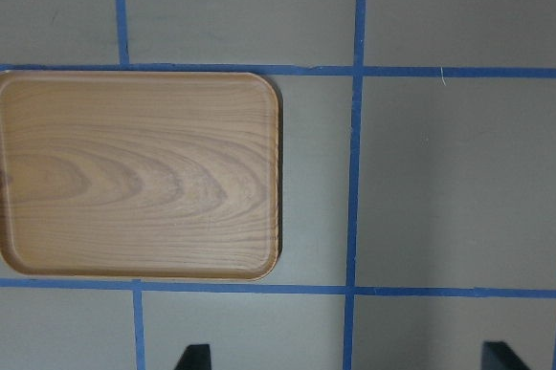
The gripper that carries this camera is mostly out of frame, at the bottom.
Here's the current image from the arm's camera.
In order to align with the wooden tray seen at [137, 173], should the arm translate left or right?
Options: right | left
left
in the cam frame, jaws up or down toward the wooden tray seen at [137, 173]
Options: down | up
up
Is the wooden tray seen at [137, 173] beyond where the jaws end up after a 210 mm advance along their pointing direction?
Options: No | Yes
Yes
